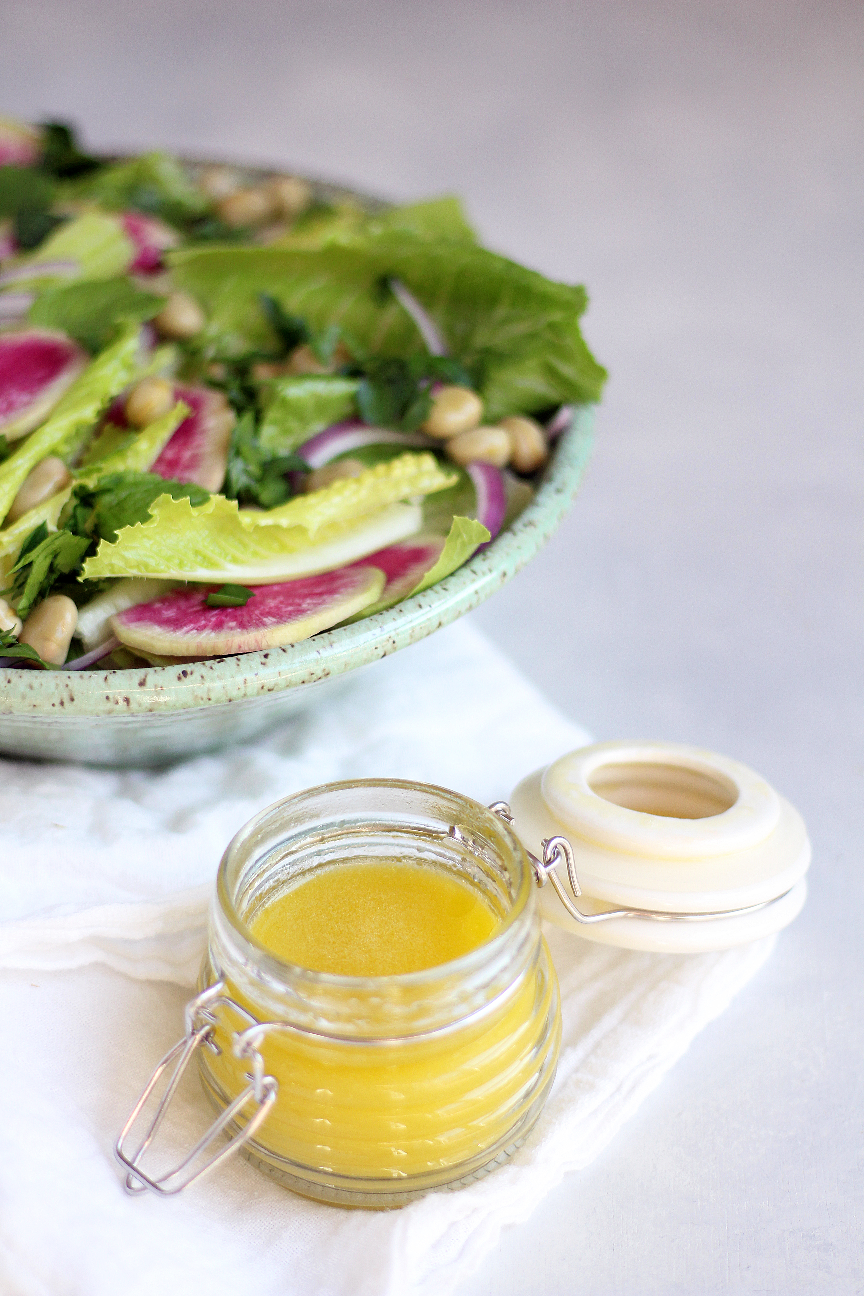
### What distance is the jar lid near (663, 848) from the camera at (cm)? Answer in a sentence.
Looking through the camera, the jar lid near (663, 848) is about 35.3 cm away.

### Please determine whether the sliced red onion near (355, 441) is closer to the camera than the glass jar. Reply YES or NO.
NO.

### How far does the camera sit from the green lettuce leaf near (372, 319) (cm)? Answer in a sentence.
The green lettuce leaf near (372, 319) sits 51.2 cm from the camera.

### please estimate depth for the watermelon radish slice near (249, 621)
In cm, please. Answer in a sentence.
By my estimate, the watermelon radish slice near (249, 621) is 39.1 cm from the camera.

